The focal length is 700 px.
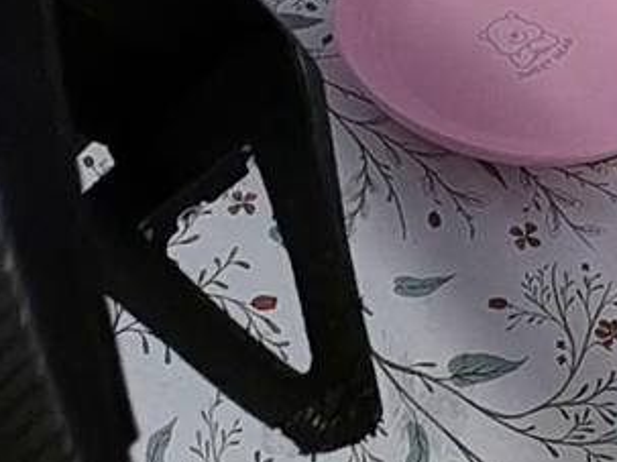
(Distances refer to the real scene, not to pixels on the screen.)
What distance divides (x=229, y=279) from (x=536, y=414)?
0.473ft

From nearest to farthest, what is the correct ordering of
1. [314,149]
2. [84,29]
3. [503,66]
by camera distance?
1. [84,29]
2. [314,149]
3. [503,66]

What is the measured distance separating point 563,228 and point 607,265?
27mm

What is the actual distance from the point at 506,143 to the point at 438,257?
6.6cm

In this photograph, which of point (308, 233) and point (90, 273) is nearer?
point (90, 273)

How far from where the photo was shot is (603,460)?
243 mm

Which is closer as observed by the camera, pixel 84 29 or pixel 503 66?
pixel 84 29

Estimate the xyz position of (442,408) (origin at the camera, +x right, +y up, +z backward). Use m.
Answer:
(0.053, -0.070, -0.265)

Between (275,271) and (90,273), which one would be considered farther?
(275,271)

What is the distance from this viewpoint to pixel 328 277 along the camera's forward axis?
121 millimetres

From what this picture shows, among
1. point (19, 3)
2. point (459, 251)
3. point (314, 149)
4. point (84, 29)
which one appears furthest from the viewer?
point (459, 251)

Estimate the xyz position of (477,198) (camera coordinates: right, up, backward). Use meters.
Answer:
(0.077, 0.015, -0.312)

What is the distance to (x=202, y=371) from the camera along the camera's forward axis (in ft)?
0.418

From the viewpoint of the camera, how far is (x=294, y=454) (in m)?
0.264

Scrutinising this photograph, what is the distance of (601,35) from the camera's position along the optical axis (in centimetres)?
34.7

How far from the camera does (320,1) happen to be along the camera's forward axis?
396 mm

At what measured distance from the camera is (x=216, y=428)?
274 mm

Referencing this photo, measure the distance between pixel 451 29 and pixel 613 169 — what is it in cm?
11.8

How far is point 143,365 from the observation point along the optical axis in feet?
0.960

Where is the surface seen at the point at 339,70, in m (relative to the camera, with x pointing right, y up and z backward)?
(0.016, 0.086, -0.365)

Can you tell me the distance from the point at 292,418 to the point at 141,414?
0.180m

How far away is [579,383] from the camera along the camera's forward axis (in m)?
0.261
